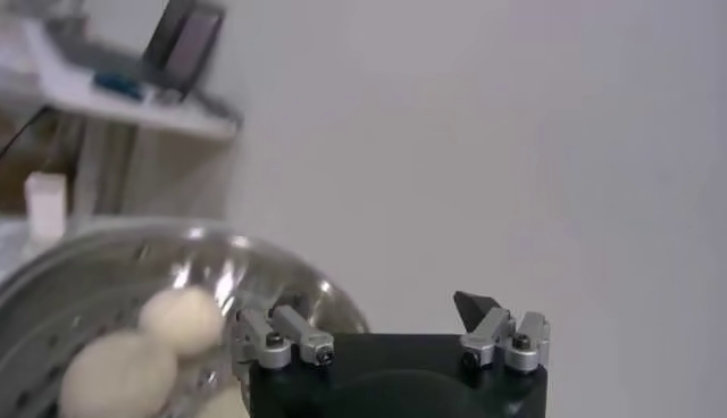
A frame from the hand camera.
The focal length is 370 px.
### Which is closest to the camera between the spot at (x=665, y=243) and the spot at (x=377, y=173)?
spot at (x=665, y=243)

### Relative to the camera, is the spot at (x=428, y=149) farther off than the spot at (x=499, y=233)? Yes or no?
yes

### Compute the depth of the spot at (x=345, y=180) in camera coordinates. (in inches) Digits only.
26.5

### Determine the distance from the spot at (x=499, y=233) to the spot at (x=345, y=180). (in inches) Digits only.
12.1

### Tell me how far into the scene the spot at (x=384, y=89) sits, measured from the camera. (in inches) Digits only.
24.2

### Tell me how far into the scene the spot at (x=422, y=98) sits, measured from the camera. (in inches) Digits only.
21.8

